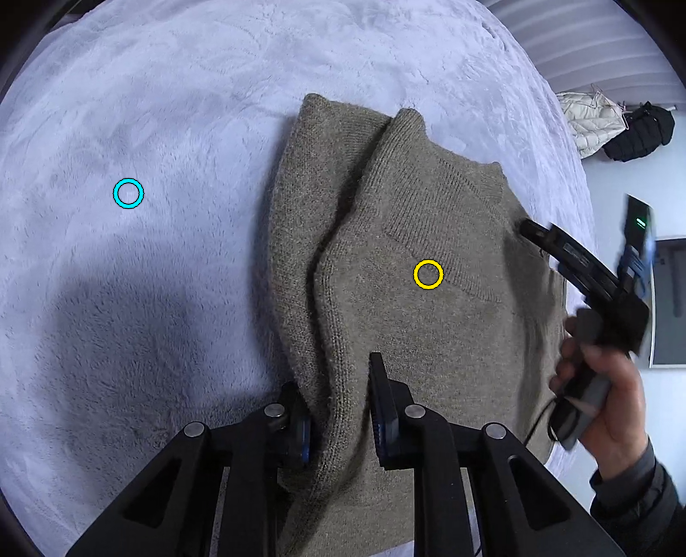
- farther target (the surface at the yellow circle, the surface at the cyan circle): The surface at the yellow circle
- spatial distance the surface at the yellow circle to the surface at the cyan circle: 172 millimeters
